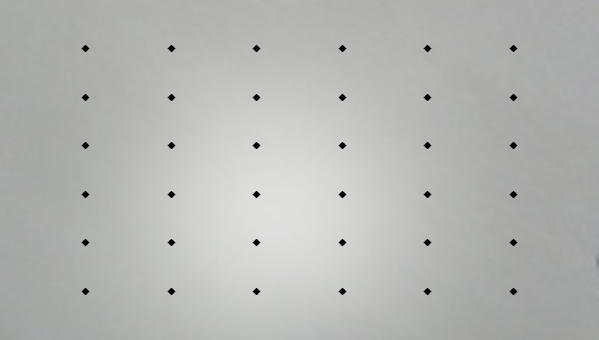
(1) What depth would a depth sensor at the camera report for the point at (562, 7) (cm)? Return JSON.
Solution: {"estimate_cm": 20.4}
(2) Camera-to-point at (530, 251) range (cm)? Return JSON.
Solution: {"estimate_cm": 17.6}
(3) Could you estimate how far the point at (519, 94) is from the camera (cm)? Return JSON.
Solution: {"estimate_cm": 19.2}
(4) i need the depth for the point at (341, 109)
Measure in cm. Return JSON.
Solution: {"estimate_cm": 18.5}
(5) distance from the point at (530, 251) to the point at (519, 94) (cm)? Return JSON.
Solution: {"estimate_cm": 4.6}
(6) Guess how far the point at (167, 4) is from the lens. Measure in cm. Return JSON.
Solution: {"estimate_cm": 19.3}
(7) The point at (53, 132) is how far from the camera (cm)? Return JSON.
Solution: {"estimate_cm": 17.5}
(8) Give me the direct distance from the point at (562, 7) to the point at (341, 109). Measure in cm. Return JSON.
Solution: {"estimate_cm": 7.9}
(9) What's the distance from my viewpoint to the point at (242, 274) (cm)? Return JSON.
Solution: {"estimate_cm": 16.7}
